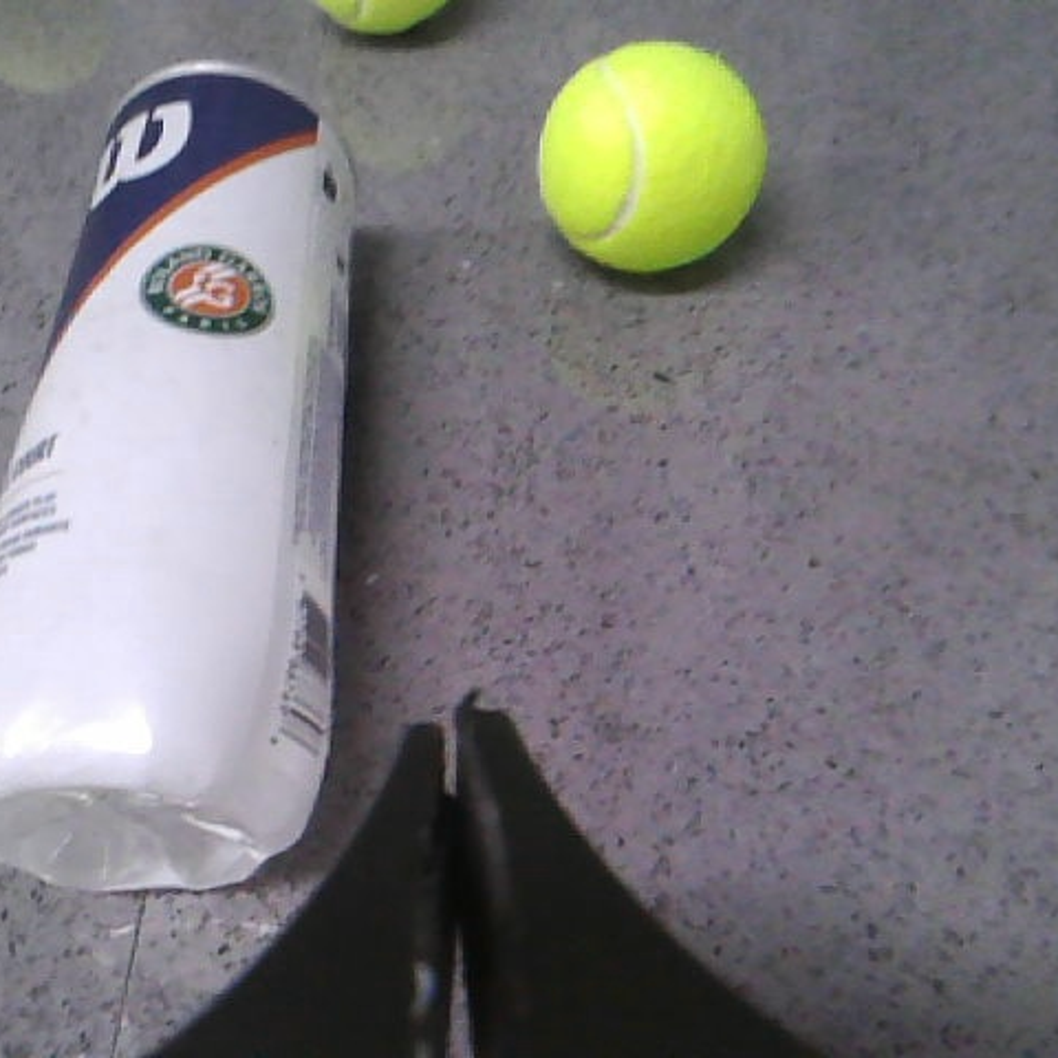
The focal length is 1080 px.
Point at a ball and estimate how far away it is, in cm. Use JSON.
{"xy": [653, 148], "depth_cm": 29.3}
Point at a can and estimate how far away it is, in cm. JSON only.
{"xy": [139, 688], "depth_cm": 17.6}
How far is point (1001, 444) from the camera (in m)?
0.278
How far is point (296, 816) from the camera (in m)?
0.195
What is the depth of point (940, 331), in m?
0.305
